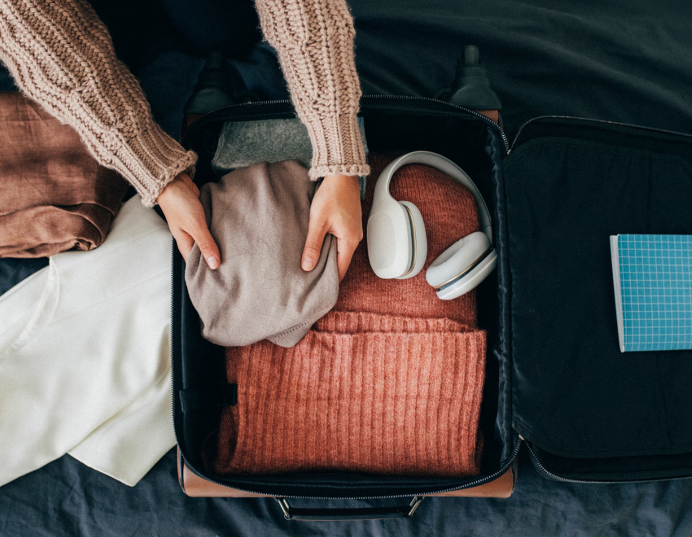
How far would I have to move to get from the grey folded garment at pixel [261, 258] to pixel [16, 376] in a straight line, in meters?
They're about 0.367 m apart.
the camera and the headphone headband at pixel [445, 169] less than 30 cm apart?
no
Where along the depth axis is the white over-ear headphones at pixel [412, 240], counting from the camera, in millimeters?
Around 638 mm.
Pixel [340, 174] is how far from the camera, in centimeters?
It's 59.9 cm away.
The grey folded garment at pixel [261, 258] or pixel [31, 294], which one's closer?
The grey folded garment at pixel [261, 258] is nearer.
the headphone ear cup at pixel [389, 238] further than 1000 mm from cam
no
